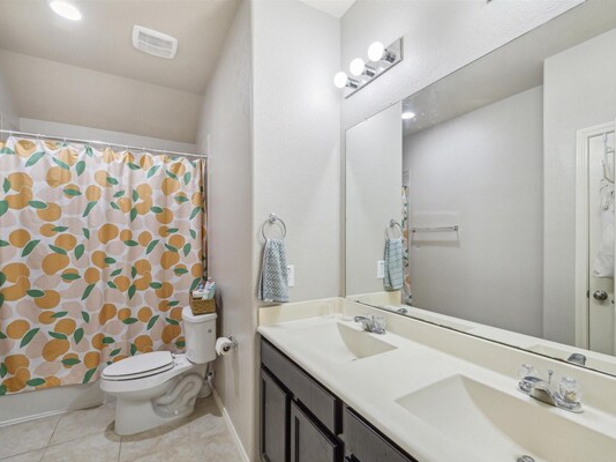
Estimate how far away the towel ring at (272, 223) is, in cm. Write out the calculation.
Endpoints: (269, 214), (269, 238)
Physical size ≈ 12.9 cm
Size in the image = 238 − 214 = 24 px
Focal length ≈ 290 px
Distance = focal length × physical size ÷ size in the image = 290 × 12.9 ÷ 24 = 155.9 cm
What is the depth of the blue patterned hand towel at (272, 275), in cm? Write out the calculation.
Endpoints: (274, 238), (273, 303)
Physical size ≈ 33.4 cm
Size in the image = √((274 − 273)² + (303 − 238)²) = 65 px
Distance = focal length × physical size ÷ size in the image = 290 × 33.4 ÷ 65 = 149.0 cm
